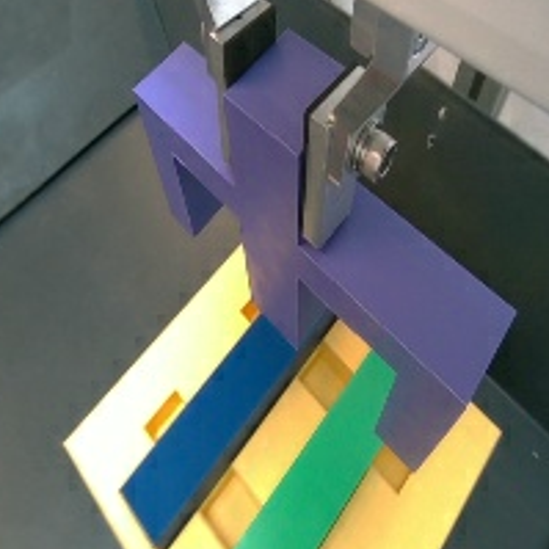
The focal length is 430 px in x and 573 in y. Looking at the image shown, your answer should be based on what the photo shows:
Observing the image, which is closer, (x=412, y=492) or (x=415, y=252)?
(x=415, y=252)

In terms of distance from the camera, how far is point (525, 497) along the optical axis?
1.164 ft

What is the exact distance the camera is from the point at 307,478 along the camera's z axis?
28.1 centimetres

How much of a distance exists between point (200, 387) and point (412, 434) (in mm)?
201

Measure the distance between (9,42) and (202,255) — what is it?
276mm

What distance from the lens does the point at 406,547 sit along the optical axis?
291mm

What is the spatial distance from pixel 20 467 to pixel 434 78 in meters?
0.412

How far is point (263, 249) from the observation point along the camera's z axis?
6.92 inches

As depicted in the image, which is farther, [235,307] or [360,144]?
[235,307]

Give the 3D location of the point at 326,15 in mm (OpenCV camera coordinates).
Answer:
(45, -167, 368)

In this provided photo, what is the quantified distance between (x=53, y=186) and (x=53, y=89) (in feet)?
0.269

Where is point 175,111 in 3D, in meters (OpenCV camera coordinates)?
(-0.043, -0.052, 0.182)

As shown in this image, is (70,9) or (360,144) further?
(70,9)

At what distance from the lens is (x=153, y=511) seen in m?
0.273

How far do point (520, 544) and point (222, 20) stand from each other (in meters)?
0.368

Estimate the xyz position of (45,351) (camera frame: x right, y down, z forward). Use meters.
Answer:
(-0.218, 0.055, 0.401)

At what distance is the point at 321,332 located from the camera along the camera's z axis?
34.3 centimetres

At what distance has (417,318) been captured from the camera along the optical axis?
13.9 centimetres

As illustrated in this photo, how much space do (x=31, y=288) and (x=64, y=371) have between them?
8.4cm

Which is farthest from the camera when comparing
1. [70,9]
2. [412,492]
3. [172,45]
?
[172,45]

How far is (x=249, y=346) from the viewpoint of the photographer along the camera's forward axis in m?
0.317

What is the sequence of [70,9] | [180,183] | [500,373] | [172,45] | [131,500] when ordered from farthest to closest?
1. [172,45]
2. [70,9]
3. [500,373]
4. [131,500]
5. [180,183]

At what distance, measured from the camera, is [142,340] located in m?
0.406
